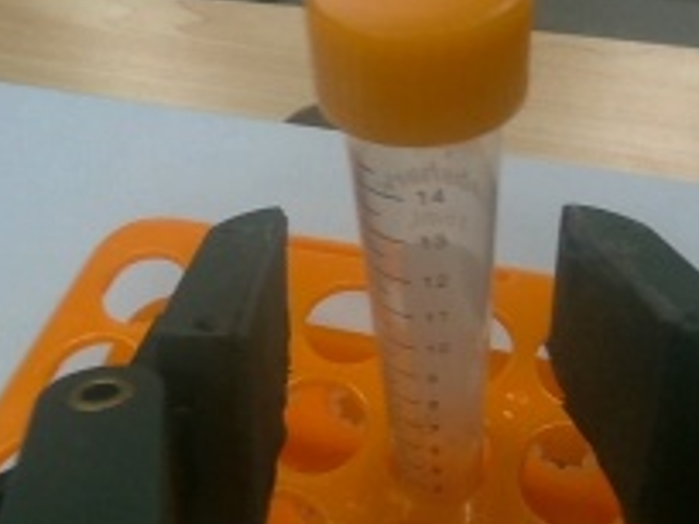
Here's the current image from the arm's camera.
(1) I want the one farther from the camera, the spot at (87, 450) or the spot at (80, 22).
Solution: I'd go with the spot at (80, 22).
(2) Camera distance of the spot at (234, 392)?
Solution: It's 75 mm away.
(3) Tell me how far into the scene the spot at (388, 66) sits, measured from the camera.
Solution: Around 66 mm.
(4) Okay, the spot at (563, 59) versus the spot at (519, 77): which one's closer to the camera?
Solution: The spot at (519, 77) is closer to the camera.
